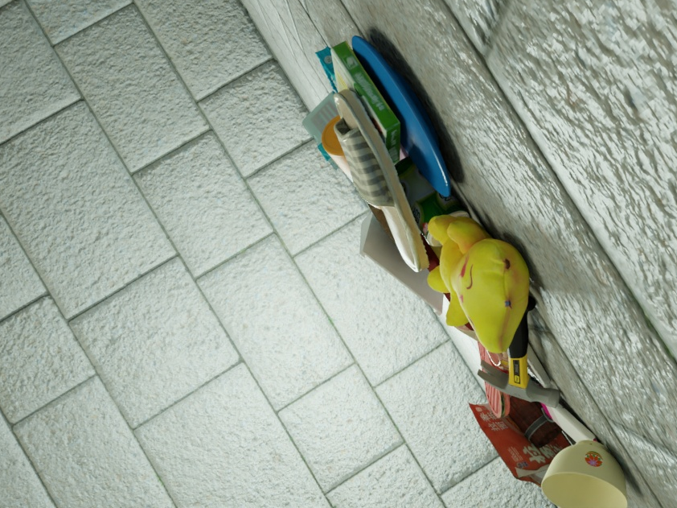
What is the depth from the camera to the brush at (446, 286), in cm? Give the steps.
Edges: (461, 234), (458, 328)
Real size across the view ≈ 13.4 cm
Size in the image = √((461 − 458)² + (328 − 234)²) = 94 px
Focal length ≈ 740 px
Distance = focal length × real size / size in the image = 740 × 13.4 / 94 = 105.5 cm
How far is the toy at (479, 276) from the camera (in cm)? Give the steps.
Edges: (432, 218), (505, 352)
Real size across the view ≈ 18.3 cm
Size in the image = √((505 − 432)² + (352 − 218)²) = 153 px
Distance = focal length × real size / size in the image = 740 × 18.3 / 153 = 88.5 cm
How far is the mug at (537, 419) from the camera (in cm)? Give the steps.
Edges: (511, 397), (551, 442)
Real size across the view ≈ 10.8 cm
Size in the image = √((551 − 511)² + (442 − 397)²) = 60 px
Distance = focal length × real size / size in the image = 740 × 10.8 / 60 = 133.2 cm
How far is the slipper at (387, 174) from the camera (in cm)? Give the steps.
Edges: (336, 92), (420, 270)
Real size across the view ≈ 26.1 cm
Size in the image = √((420 − 336)² + (270 − 92)²) = 197 px
Distance = focal length × real size / size in the image = 740 × 26.1 / 197 = 98.0 cm
